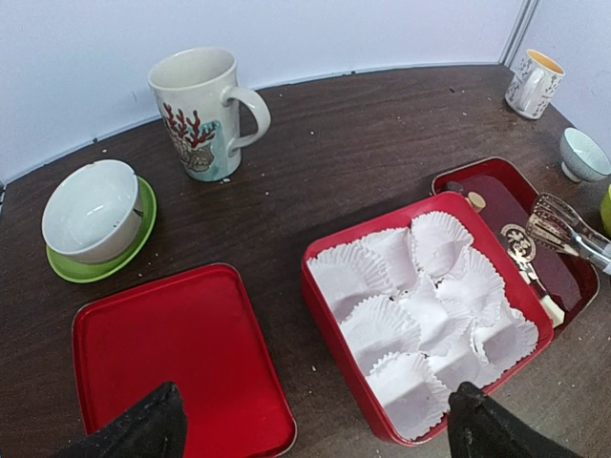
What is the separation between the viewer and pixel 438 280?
297mm

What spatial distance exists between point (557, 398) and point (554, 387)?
0.042 ft

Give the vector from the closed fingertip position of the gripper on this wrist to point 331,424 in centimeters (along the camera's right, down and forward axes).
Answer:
(1.4, 10.4, 14.8)

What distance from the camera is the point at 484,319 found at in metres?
0.280

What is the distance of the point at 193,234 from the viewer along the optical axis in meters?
0.332

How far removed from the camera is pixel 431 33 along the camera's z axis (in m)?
0.543

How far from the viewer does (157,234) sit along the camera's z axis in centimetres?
32.9

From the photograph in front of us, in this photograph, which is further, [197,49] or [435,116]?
[435,116]

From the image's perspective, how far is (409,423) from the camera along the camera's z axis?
0.230m

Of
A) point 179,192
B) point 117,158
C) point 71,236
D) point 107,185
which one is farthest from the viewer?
point 117,158

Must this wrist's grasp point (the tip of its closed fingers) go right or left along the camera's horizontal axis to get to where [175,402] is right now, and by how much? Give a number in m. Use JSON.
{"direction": "left", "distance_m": 0.046}

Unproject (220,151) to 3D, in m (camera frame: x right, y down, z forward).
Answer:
(-0.103, -0.096, 0.334)

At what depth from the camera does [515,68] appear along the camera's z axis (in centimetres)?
67.0

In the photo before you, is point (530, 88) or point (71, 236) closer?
point (71, 236)

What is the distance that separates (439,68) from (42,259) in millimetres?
770

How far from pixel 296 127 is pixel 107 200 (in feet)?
0.878

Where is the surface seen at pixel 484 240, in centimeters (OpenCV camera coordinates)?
(17.4, 0.2, 29.6)

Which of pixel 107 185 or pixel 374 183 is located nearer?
pixel 107 185

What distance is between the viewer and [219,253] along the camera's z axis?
322 millimetres

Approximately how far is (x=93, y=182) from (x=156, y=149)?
0.409ft

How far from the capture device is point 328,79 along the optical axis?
0.510 metres

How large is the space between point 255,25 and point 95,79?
0.833 feet

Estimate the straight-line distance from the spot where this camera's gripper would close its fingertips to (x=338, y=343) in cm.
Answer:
14.8

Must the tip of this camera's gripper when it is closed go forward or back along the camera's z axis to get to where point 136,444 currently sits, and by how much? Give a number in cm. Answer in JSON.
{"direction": "back", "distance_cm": 3.1}

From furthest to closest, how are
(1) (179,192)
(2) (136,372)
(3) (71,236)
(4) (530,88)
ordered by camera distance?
(4) (530,88)
(1) (179,192)
(3) (71,236)
(2) (136,372)

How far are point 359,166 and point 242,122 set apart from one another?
183 millimetres

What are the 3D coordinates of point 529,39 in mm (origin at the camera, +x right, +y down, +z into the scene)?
(558, -516, 591)
